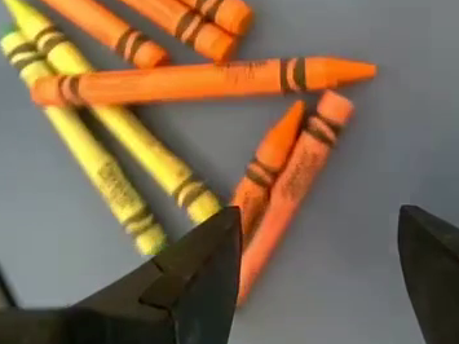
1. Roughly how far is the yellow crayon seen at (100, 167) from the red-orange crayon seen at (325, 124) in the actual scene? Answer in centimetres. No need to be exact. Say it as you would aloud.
Seven centimetres.
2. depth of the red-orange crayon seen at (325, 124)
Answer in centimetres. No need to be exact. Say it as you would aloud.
Eleven centimetres.
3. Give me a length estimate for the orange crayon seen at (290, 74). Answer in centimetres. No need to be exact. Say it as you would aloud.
Ten centimetres.
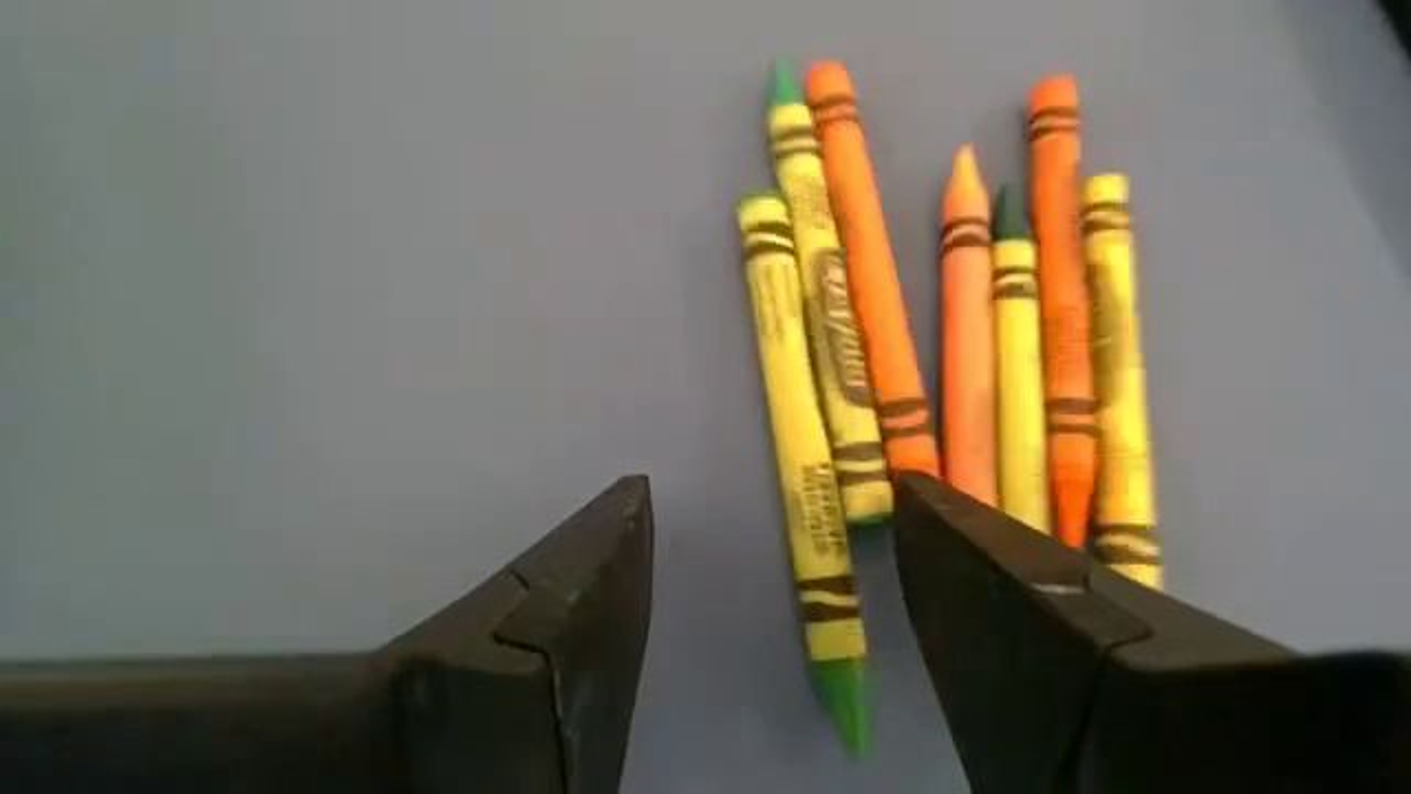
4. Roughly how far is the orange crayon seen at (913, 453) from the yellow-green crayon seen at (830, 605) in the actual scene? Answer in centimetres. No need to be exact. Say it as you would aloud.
Three centimetres.
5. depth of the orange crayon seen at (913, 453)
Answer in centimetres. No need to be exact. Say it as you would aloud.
Eleven centimetres.
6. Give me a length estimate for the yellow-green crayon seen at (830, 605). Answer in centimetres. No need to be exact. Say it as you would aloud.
Nine centimetres.
